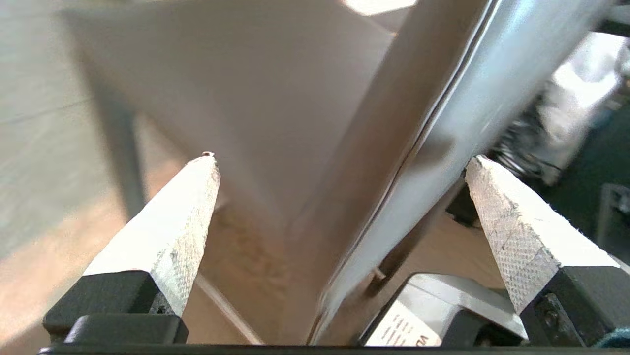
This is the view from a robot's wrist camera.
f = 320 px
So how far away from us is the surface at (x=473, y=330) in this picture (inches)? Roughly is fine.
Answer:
21 inches
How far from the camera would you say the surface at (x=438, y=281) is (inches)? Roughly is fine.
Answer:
23 inches
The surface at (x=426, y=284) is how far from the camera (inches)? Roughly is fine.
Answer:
23 inches
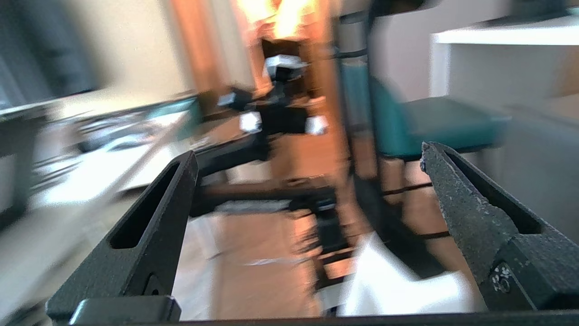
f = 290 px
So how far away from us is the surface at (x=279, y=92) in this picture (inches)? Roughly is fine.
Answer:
22 inches
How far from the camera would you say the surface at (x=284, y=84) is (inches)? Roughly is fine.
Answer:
22 inches
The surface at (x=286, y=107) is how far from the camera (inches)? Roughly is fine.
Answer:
21 inches
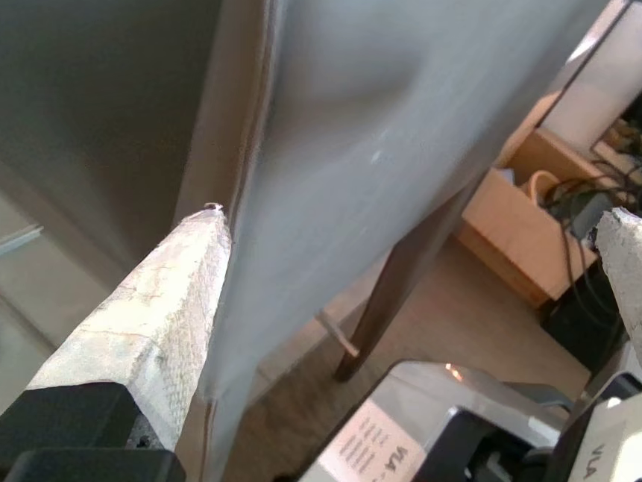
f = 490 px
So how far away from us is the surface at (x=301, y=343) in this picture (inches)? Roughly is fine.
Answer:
35 inches
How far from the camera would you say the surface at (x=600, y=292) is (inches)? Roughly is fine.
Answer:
36 inches
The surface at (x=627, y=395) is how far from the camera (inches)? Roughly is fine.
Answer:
15 inches
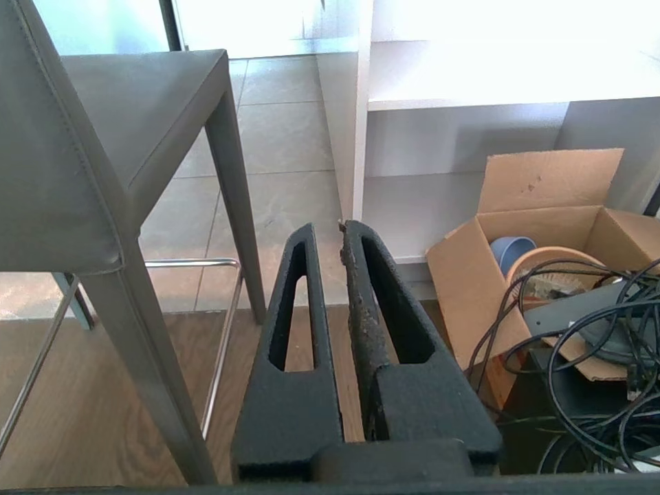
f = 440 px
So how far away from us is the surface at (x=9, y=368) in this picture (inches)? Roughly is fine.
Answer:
33 inches
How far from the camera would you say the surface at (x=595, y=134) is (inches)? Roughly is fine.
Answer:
38 inches
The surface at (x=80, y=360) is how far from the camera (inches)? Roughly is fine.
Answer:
34 inches
